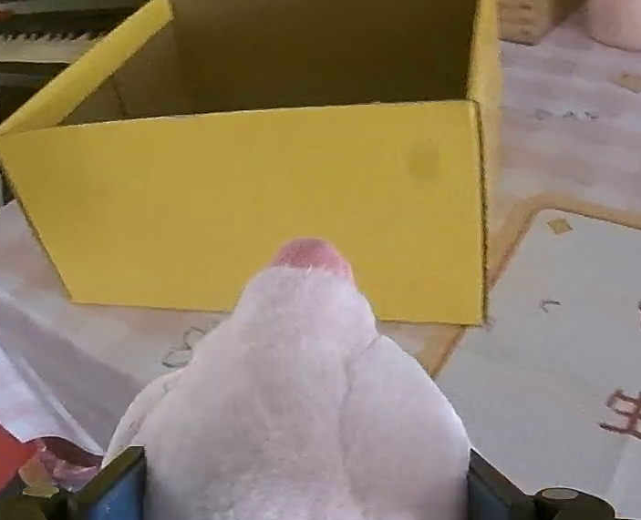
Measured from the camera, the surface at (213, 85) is 523 millimeters away.
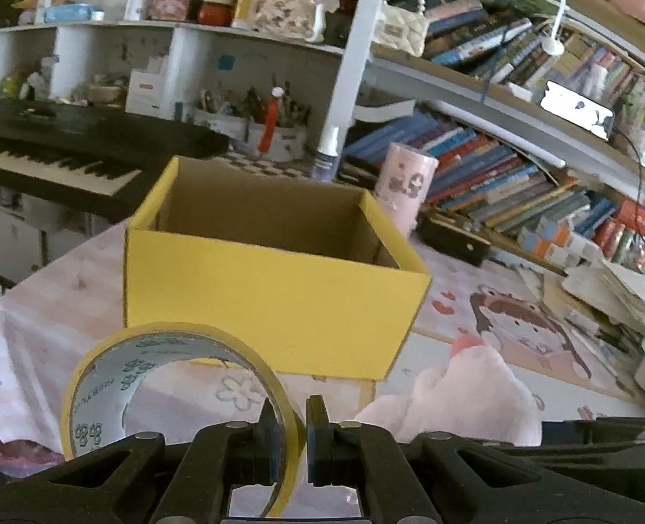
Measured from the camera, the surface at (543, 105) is 734 millimeters away.
